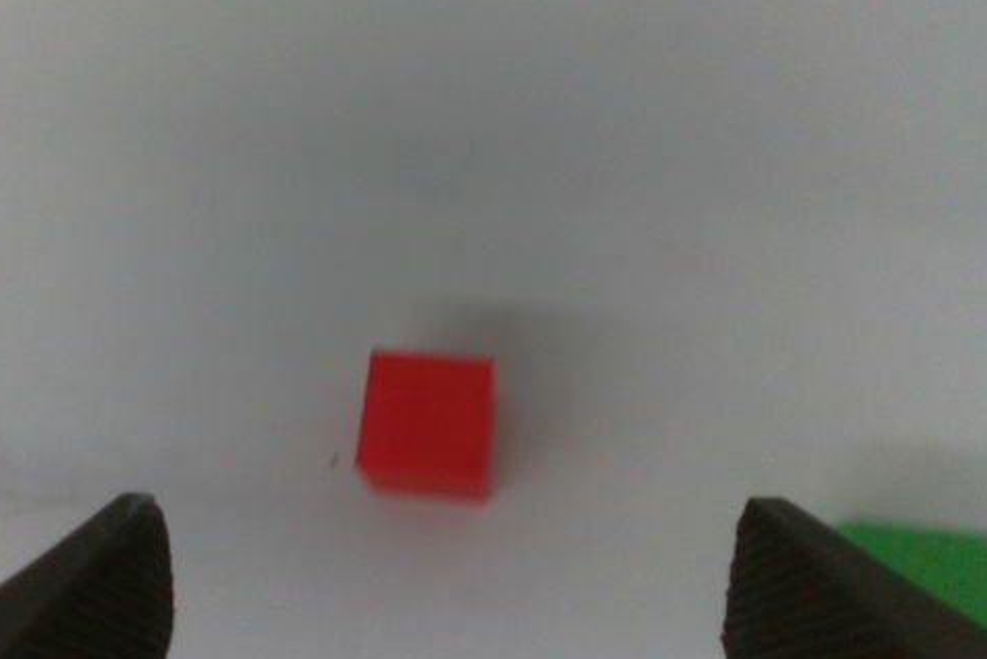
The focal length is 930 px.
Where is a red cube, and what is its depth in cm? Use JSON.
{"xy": [425, 432], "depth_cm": 36.1}
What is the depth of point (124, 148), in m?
0.49
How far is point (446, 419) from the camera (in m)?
0.36
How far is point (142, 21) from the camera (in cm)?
52.7
